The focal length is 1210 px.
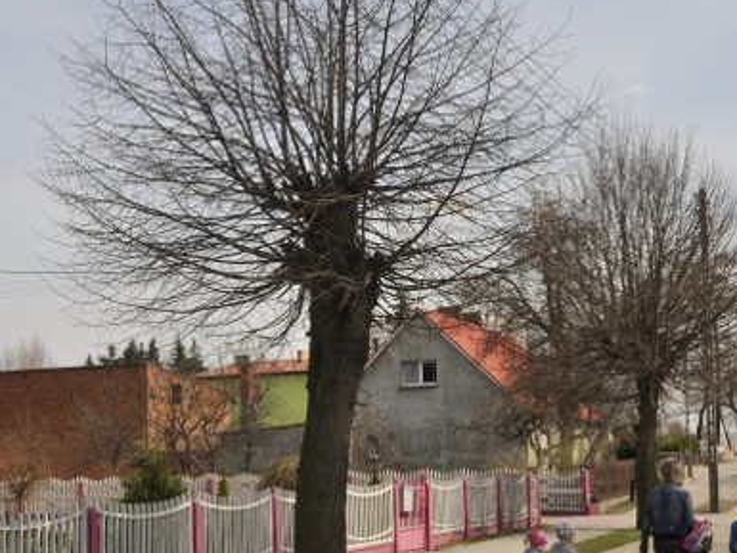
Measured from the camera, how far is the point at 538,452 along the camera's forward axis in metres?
39.2

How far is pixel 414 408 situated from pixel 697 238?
19985mm

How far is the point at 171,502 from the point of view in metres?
14.2

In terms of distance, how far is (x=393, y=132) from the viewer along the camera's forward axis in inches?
447

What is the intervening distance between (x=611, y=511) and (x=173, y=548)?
2026cm

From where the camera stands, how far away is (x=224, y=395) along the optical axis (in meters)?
36.6

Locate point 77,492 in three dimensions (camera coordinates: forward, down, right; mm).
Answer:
(23790, 4304, -5793)

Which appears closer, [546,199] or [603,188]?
[546,199]

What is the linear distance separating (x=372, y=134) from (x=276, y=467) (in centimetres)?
1447

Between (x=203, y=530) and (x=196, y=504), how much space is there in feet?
1.50

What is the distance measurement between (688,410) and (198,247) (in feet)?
103

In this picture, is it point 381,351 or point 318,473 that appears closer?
point 318,473

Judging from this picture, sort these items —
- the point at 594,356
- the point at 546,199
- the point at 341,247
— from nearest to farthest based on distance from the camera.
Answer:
1. the point at 341,247
2. the point at 546,199
3. the point at 594,356

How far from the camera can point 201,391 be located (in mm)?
37941

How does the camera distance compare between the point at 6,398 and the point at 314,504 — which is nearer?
the point at 314,504

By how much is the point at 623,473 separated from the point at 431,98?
27149 millimetres

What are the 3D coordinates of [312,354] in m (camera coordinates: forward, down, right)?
(11.60, 0.75, -0.53)

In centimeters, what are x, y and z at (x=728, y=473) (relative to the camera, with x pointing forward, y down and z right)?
(5157, 838, 1528)

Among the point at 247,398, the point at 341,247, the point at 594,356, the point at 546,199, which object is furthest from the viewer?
the point at 247,398

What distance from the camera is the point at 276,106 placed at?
36.8 feet

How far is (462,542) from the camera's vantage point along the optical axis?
23387mm

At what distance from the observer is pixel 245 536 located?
15.9m

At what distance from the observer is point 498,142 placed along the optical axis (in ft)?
37.8
